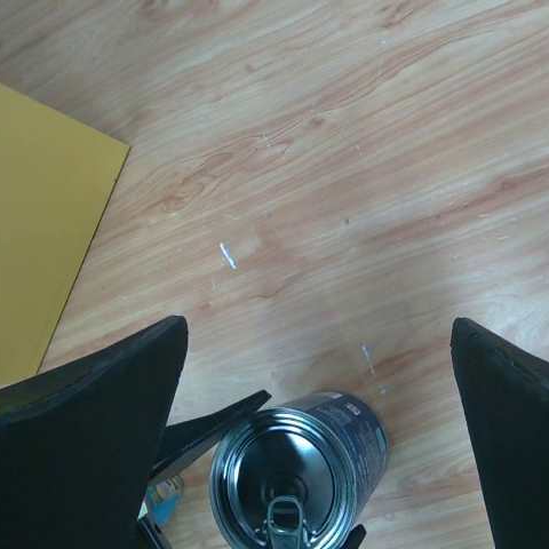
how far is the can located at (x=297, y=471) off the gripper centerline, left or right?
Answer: About 0.013 metres left, I think.
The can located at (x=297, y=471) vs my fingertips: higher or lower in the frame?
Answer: In the frame, the can located at (x=297, y=471) appears lower than the fingertips.
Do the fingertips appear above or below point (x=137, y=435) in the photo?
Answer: The fingertips appear above point (x=137, y=435) in the photo.
